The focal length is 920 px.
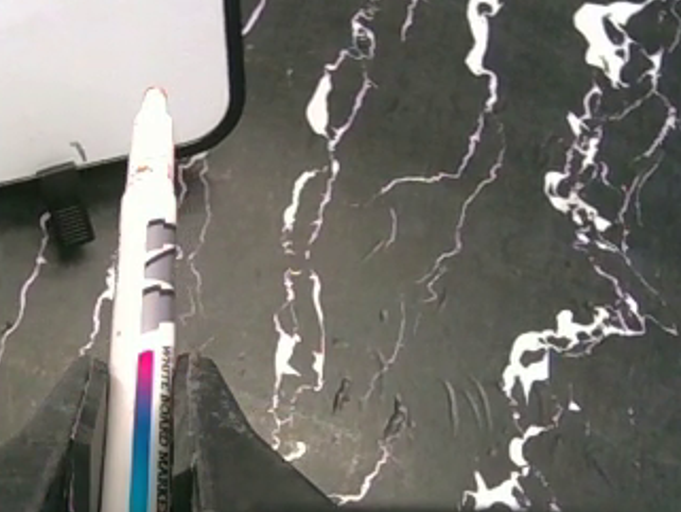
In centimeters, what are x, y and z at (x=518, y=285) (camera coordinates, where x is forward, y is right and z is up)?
(36.4, 6.5, -1.1)

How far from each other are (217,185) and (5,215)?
0.261ft

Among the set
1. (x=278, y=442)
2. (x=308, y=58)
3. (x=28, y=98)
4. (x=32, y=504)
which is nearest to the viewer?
(x=32, y=504)

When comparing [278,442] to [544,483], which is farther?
[544,483]

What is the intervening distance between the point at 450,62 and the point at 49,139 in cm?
17.4

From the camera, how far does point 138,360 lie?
132mm

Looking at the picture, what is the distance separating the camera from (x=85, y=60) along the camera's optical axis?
0.28m

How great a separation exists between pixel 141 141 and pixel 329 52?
0.22 m

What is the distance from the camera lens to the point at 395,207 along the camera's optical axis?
36.1cm

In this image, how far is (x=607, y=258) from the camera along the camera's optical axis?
0.38 metres

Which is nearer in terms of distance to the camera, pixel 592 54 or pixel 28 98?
pixel 28 98

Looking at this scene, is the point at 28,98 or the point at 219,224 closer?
the point at 28,98

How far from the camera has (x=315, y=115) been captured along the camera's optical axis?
1.195 ft

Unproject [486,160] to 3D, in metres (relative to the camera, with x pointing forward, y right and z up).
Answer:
(0.377, 0.056, 0.038)

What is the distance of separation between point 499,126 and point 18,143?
0.633 feet

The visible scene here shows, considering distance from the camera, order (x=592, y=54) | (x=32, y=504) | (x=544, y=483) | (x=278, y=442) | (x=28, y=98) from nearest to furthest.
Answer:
(x=32, y=504)
(x=28, y=98)
(x=278, y=442)
(x=544, y=483)
(x=592, y=54)

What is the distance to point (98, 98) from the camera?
0.947 ft

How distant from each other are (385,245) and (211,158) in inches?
2.90

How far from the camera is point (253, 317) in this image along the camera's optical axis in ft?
1.09

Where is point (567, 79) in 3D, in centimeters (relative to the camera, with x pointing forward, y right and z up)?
(39.8, 9.1, 7.2)

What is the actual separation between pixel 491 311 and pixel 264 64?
129 millimetres

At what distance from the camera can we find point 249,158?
35.2 centimetres

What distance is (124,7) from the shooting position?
275 mm
